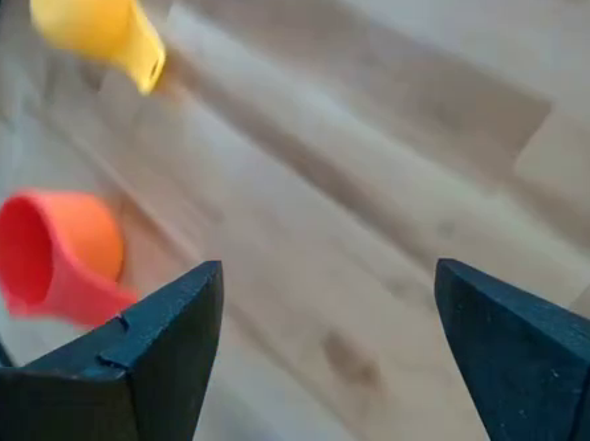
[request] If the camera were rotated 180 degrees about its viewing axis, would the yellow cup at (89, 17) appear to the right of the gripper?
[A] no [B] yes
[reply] [B]
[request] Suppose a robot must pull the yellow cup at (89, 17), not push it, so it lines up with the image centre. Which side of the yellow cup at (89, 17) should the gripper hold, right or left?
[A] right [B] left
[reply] [A]
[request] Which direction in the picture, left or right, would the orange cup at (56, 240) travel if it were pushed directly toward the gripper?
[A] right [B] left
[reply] [A]
